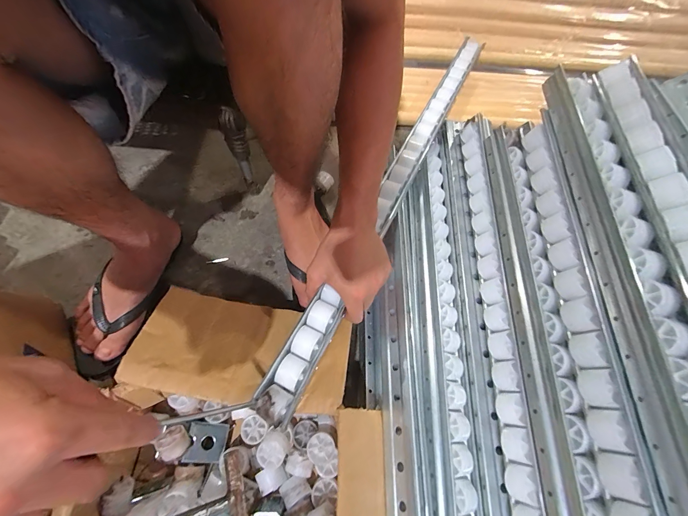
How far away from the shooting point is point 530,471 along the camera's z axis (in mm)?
328

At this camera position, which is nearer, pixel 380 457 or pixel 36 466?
pixel 36 466

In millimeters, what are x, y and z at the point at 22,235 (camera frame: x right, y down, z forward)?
(-565, -40, 539)

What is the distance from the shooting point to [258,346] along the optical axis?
401 mm

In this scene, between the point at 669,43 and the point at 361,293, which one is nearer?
the point at 361,293

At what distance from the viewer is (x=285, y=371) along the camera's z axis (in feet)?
1.11

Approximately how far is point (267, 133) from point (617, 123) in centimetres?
40.8

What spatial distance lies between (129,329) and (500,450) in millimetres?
518

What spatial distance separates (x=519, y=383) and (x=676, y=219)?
22.3 centimetres

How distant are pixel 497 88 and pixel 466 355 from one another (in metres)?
0.65

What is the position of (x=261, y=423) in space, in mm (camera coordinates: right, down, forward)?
(-111, 223, 413)

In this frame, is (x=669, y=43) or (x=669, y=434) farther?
(x=669, y=43)

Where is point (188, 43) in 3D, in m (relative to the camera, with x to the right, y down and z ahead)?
(-0.205, -0.283, 0.405)

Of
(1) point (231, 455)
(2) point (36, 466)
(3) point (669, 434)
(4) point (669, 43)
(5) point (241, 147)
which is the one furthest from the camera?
(4) point (669, 43)

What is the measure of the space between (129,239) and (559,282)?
544mm

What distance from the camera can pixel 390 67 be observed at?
32.7 centimetres

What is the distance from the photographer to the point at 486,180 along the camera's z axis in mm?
478

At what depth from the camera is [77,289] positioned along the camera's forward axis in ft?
1.67

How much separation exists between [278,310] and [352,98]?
28.9 cm

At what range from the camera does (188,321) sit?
0.41 meters

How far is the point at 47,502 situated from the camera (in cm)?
15.5

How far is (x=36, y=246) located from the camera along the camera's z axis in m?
0.53

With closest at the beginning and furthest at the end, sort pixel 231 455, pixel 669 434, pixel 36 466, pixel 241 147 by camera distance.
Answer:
pixel 36 466
pixel 669 434
pixel 231 455
pixel 241 147
